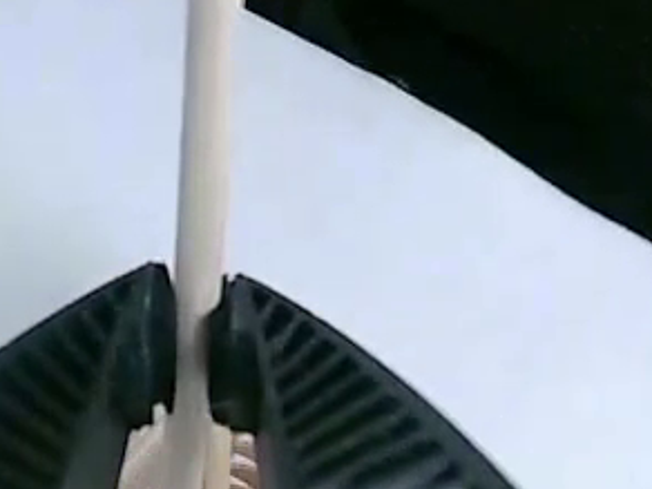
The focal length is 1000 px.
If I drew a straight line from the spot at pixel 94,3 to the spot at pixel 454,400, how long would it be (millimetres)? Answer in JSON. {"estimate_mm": 252}
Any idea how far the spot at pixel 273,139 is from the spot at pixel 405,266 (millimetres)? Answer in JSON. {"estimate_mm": 83}
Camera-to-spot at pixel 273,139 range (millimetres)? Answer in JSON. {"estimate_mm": 457}
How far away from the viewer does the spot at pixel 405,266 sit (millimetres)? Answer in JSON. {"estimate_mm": 436}
